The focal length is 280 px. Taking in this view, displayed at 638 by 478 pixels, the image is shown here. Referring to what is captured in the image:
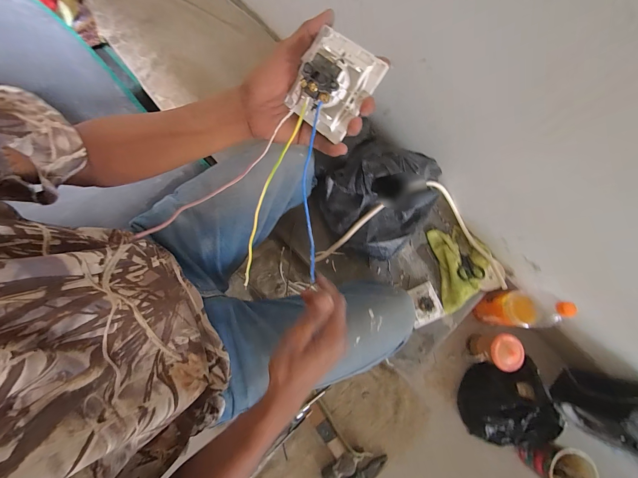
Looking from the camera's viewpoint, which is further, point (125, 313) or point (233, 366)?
point (233, 366)

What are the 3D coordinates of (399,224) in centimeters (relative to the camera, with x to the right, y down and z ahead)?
(18.6, -3.2, 64.7)

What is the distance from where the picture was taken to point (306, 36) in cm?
27.4

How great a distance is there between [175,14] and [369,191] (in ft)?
2.79

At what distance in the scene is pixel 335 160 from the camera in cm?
62.2

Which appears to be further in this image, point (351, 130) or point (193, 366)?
point (193, 366)

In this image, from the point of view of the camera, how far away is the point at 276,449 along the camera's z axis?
0.67 m

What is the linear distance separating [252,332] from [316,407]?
1.154ft

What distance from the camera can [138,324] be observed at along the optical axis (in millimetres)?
306

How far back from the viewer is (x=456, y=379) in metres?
0.74

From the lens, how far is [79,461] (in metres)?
0.20

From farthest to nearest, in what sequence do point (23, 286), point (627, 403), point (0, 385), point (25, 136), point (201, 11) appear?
point (201, 11), point (627, 403), point (25, 136), point (23, 286), point (0, 385)

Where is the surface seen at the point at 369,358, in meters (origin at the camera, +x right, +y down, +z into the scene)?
(0.092, 0.219, 0.516)

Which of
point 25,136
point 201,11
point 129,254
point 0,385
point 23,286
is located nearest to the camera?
point 0,385

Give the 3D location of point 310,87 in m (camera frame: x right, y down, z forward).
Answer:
(-0.008, -0.140, 0.261)

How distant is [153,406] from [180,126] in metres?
0.30

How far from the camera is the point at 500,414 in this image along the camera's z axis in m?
0.66

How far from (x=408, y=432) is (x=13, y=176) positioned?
2.839 feet

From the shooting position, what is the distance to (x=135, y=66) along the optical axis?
774mm

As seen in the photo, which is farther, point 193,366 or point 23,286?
point 193,366

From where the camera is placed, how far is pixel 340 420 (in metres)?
0.69

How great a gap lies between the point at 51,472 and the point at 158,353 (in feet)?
0.46

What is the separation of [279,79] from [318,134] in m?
0.07
